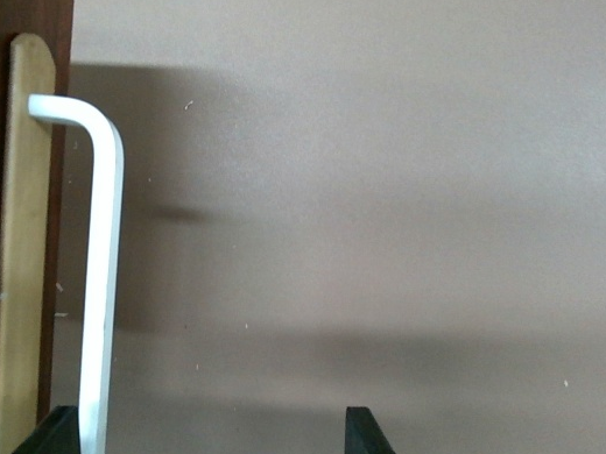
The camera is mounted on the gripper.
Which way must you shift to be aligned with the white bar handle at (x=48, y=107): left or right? Left
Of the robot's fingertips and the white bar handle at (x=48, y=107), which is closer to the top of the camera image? The white bar handle at (x=48, y=107)
